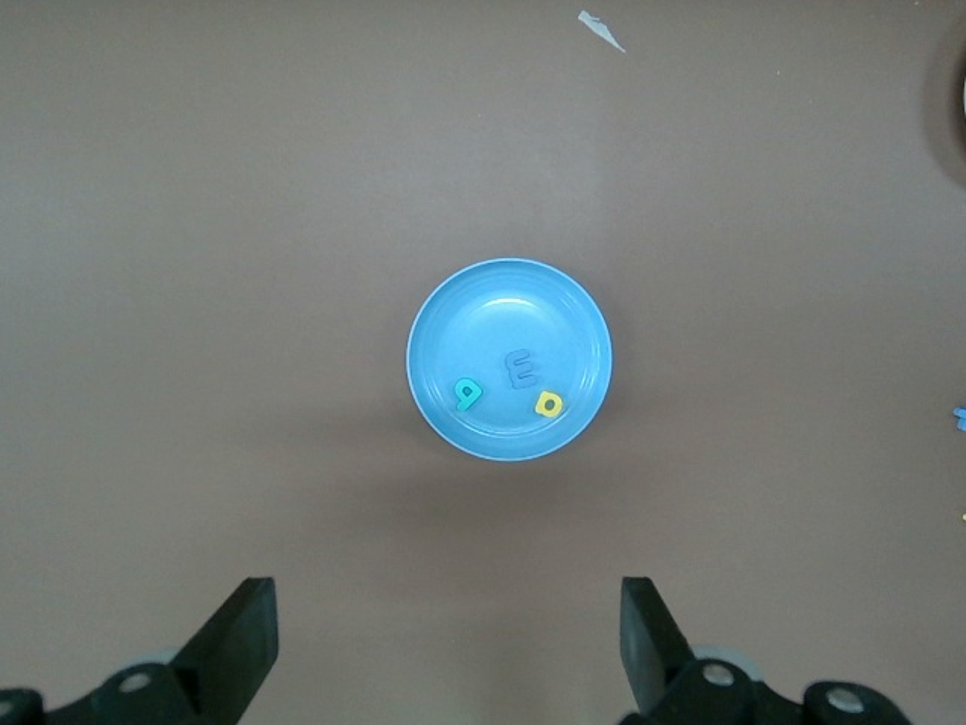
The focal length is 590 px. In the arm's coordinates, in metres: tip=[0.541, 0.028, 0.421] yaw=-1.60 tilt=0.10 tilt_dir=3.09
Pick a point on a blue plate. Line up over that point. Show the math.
Blue plate: pixel (507, 354)
Going straight down, the gripper lands at: (478, 354)
Offset right in the picture ≈ 0.029 m
Offset up in the picture ≈ -0.001 m
Picture right, in the arm's axes = (cos(yaw), sin(yaw)) = (cos(-1.60), sin(-1.60)) = (-0.029, -1.000)
Picture up, in the arm's axes = (-sin(yaw), cos(yaw)) = (1.000, -0.029)
Move = offset right × picture right + offset up × picture up = 0.029 × (-0.029, -1.000) + (-0.001) × (1.000, -0.029) = (-0.002, -0.029) m
New position = tip + move = (0.541, 0.028) + (-0.002, -0.029) = (0.539, -0.001) m
Distance to move = √((-0.002)² + (-0.029)²) = 0.029 m
Already lined up (within 0.02 m)? 0.029 ≥ 0.02, so no
